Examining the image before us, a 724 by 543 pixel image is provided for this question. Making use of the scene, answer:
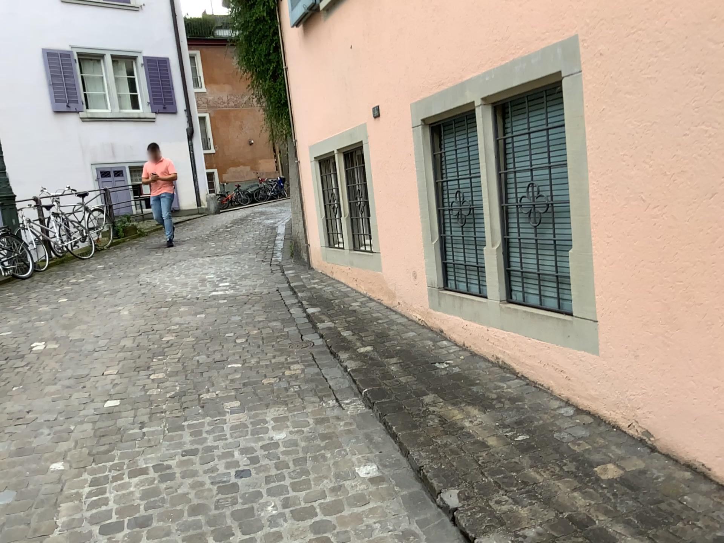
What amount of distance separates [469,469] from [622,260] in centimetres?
106

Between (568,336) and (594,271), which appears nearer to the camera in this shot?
(594,271)

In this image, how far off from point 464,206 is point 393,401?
1346 millimetres

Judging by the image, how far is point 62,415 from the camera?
10.7ft

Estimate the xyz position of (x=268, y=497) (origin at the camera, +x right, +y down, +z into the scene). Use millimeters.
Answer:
(-349, 905, 2406)

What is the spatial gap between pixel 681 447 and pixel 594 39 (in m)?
1.65

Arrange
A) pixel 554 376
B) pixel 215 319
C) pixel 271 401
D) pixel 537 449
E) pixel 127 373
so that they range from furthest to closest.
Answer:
pixel 215 319, pixel 127 373, pixel 271 401, pixel 554 376, pixel 537 449

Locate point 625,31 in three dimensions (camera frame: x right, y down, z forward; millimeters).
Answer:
(1024, -915, 2285)

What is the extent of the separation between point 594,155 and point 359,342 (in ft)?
6.62

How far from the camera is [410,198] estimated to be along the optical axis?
420 centimetres

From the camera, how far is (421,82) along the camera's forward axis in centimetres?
379

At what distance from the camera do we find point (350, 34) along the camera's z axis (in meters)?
4.77

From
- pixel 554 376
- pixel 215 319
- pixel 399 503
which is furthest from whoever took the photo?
pixel 215 319

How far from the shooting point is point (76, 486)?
2.57 metres

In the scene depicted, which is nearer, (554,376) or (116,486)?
(116,486)

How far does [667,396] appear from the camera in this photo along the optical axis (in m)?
2.38

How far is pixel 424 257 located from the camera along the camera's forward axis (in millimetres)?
4125

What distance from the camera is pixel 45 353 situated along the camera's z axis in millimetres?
4348

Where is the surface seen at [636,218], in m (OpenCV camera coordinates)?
(1.11, -0.21, 2.38)

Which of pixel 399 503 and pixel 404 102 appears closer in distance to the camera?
pixel 399 503

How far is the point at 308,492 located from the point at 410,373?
44.6 inches

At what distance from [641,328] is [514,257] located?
0.95 metres

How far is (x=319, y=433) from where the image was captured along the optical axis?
115 inches
